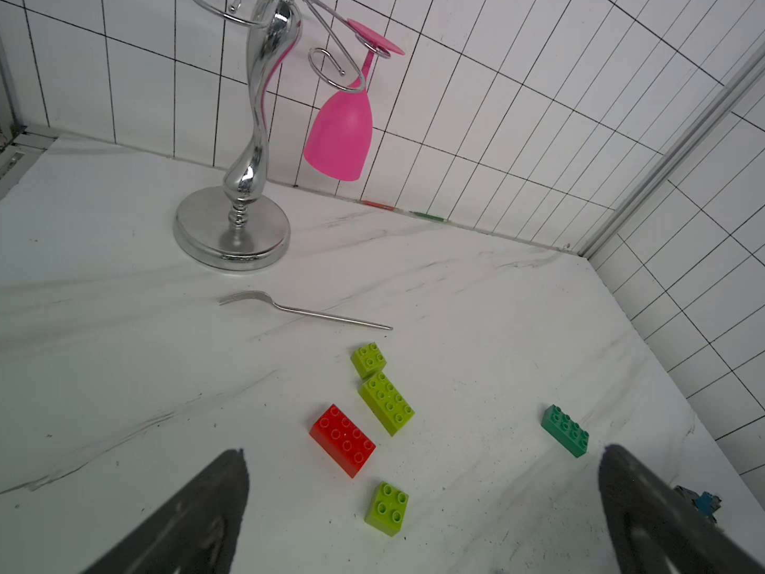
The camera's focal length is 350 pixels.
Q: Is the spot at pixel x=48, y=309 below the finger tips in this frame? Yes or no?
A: No
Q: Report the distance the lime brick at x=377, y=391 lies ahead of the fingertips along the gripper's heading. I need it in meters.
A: 0.241 m
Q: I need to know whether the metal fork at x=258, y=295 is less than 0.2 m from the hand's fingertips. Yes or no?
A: No
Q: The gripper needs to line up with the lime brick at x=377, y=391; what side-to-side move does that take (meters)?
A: 0.042 m left
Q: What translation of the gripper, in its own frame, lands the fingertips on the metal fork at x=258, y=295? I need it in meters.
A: 0.196 m left, then 0.148 m down, then 0.316 m forward
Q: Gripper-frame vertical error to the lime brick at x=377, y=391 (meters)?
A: 0.225 m down
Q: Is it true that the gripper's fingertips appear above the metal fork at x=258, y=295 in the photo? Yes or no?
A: No
